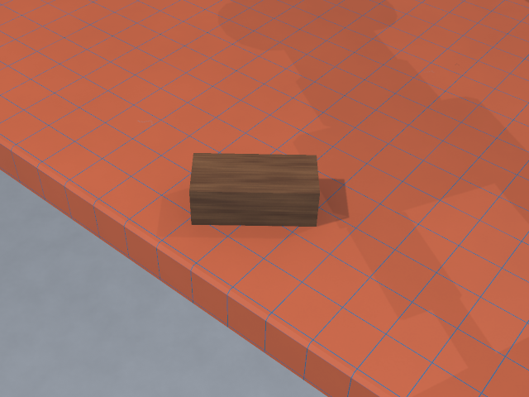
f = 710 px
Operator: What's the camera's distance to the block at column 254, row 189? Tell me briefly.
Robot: 35.5 cm from the camera.
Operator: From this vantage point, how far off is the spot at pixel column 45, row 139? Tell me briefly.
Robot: Looks like 41.7 cm.
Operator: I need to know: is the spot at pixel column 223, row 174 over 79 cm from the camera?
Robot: No
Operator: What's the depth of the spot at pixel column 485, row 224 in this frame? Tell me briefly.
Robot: Somewhere near 37.5 cm.
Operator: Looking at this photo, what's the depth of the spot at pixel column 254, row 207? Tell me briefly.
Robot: Around 36.1 cm.
